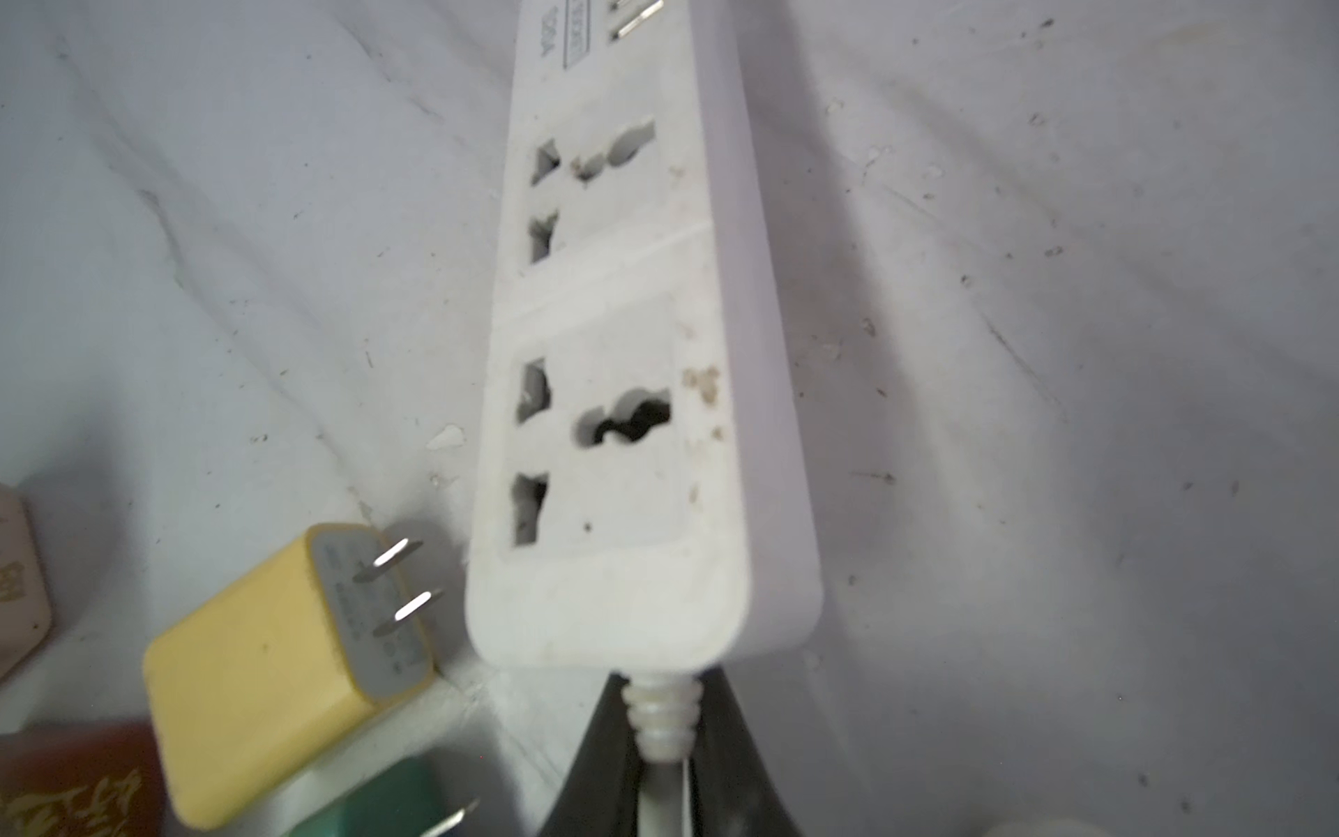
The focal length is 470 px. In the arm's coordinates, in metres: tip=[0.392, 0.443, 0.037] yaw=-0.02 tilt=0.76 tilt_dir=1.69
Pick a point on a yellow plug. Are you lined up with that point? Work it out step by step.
Yellow plug: at (300, 652)
Where the gripper would land if lowered vertically: (665, 680)
Offset right in the image ≈ -0.075 m
Offset up in the image ≈ 0.004 m
Image right, in the arm's axes = (cos(yaw), sin(yaw)) = (cos(-0.02), sin(-0.02)) = (1.000, -0.020)
Image up, in the arm's axes = (-sin(yaw), cos(yaw)) = (0.020, 1.000)
Move = offset right × image right + offset up × image up = -0.075 × (1.000, -0.020) + 0.004 × (0.020, 1.000) = (-0.075, 0.005) m
New position = tip + move = (0.392, 0.443) + (-0.075, 0.005) = (0.317, 0.448) m
Distance to move = √((-0.075)² + 0.005²) = 0.075 m
Lined up (within 0.02 m)? 0.075 ≥ 0.02, so no
